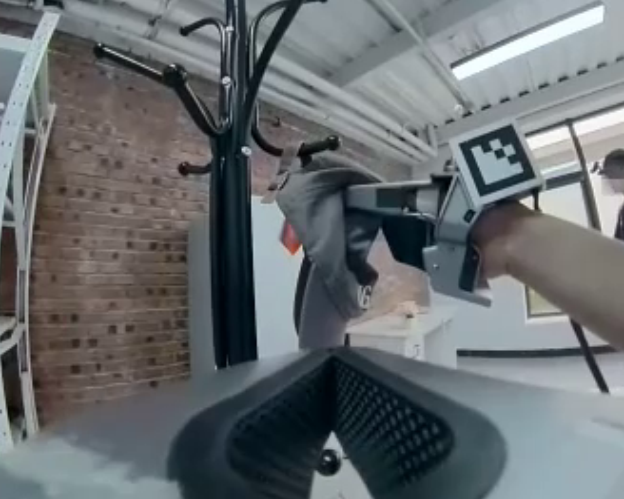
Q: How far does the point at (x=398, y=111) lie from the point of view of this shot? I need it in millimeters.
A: around 2971 millimeters
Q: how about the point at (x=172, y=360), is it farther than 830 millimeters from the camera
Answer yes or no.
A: yes
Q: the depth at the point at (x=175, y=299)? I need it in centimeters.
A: around 142.5 centimeters
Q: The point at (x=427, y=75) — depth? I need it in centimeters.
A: around 231.3 centimeters
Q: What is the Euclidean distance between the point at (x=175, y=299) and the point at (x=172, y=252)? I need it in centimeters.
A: around 25.4 centimeters
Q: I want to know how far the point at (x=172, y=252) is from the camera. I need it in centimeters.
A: around 143.1 centimeters
